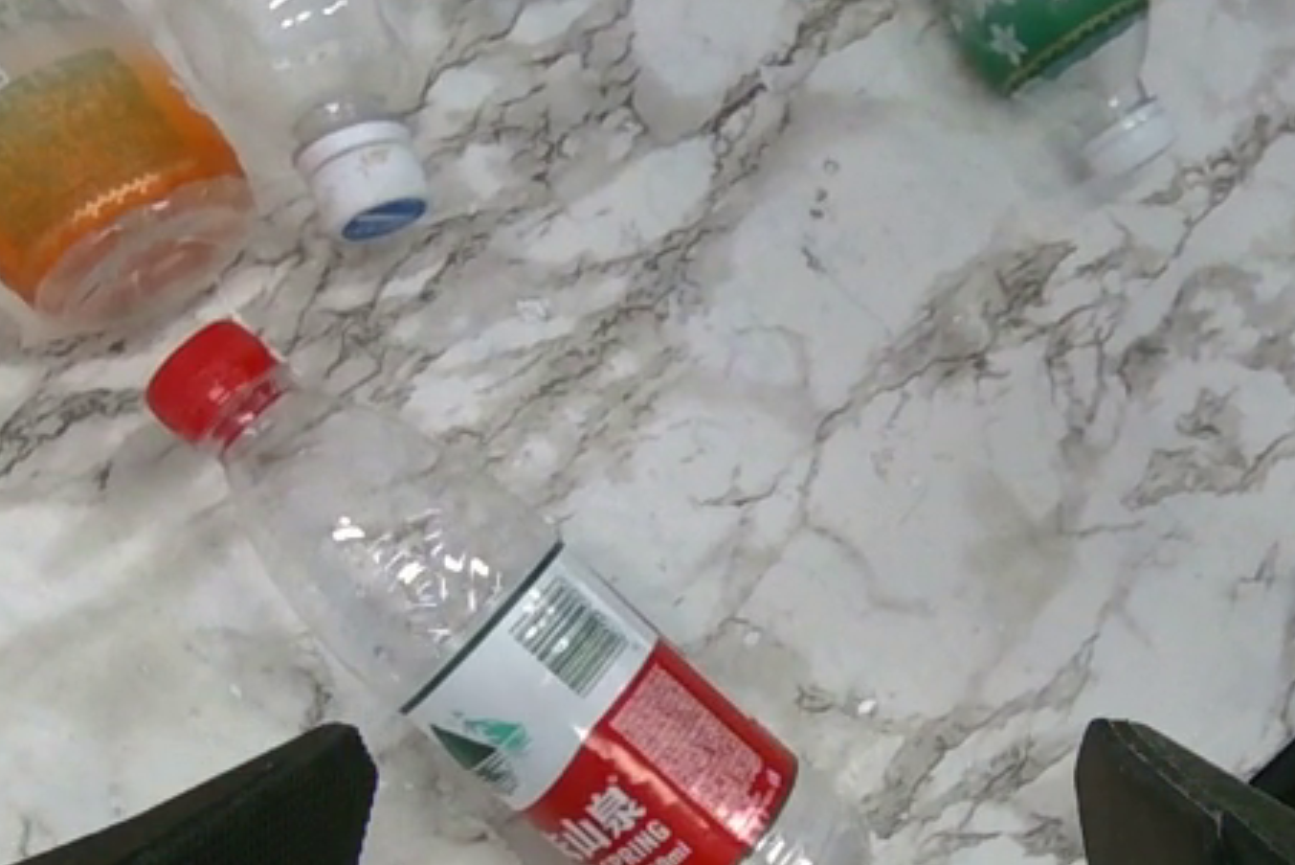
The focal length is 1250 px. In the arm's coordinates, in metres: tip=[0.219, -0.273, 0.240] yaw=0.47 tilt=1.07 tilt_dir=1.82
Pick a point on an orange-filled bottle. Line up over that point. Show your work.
Orange-filled bottle: at (70, 133)
Where the gripper would land: (475, 765)
Offset right in the picture: about -0.100 m
Offset up in the picture: about 0.143 m
Picture right, in the arm's axes = (cos(yaw), sin(yaw)) = (cos(0.47), sin(0.47)) = (0.892, 0.453)
Picture up, in the arm's axes = (-sin(yaw), cos(yaw)) = (-0.453, 0.892)
Move = offset right * picture right + offset up * picture up = -0.100 * (0.892, 0.453) + 0.143 * (-0.453, 0.892) = (-0.154, 0.082) m
Goal = tip + move = (0.219, -0.273) + (-0.154, 0.082) = (0.065, -0.191) m
Length of the move = sqrt((-0.154)^2 + 0.082^2) = 0.174 m
Lined up before moving (within 0.02 m)? 0.174 >= 0.02, so no
